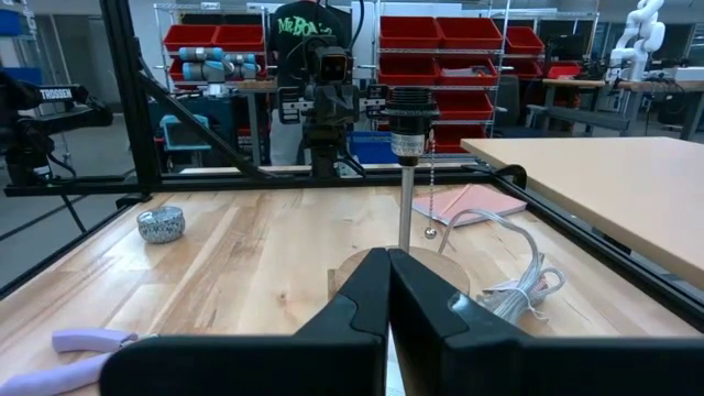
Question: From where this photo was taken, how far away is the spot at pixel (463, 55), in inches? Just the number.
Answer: 128.1

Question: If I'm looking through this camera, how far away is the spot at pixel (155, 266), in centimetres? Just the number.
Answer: 46.4

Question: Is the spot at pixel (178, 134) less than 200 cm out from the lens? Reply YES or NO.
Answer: NO

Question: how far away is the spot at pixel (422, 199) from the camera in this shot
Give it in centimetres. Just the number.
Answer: 67.2

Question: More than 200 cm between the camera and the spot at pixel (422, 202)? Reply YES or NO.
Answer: NO

